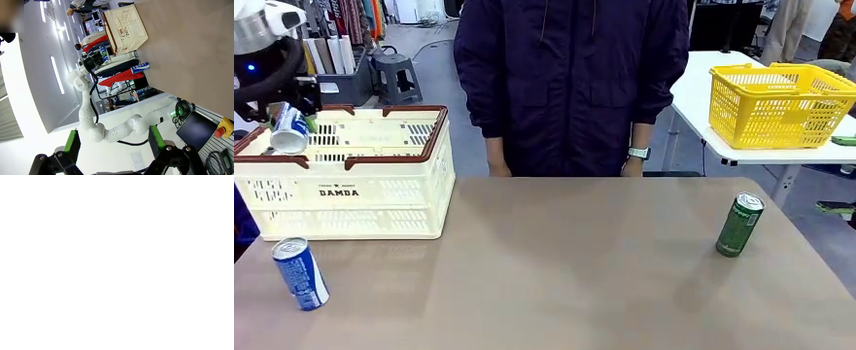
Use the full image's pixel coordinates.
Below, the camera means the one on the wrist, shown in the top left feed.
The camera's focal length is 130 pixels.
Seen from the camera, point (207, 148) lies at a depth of 61.7 cm.
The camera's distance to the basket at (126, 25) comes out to 70.1 cm.
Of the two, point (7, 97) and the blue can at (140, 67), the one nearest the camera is the blue can at (140, 67).
